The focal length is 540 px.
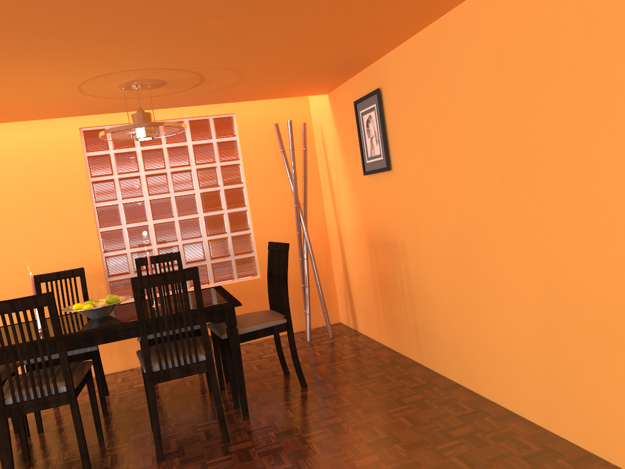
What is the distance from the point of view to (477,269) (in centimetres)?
239

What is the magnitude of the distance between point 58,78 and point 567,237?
7.26ft

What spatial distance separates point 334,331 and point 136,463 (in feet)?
6.44

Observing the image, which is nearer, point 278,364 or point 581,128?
point 581,128

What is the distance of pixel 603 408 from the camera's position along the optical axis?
182 cm

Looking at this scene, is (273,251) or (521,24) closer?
(521,24)

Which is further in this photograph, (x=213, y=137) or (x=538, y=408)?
(x=213, y=137)

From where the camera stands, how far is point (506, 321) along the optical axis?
2.25 meters

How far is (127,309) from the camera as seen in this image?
285 centimetres

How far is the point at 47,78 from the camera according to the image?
2406 millimetres

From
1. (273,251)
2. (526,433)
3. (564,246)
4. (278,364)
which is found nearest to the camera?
(564,246)

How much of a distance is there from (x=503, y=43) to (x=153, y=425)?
6.86 feet

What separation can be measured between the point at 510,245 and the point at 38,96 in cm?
234

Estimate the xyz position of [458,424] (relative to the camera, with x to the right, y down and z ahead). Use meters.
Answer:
(0.61, 0.79, 2.26)

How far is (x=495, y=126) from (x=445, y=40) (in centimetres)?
49

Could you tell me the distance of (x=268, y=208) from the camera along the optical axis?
411cm

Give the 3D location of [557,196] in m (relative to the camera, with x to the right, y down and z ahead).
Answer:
(0.84, -0.13, 1.86)

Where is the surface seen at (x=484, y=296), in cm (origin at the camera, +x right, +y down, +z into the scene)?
(75, 27, 237)

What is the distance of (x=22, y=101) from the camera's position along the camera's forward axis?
2.76 m

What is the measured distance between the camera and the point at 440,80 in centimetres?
243

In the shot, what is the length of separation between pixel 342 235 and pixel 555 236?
2.16 meters

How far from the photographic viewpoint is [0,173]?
357 centimetres

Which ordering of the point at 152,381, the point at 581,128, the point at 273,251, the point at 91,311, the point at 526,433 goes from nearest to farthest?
the point at 581,128 < the point at 526,433 < the point at 152,381 < the point at 91,311 < the point at 273,251
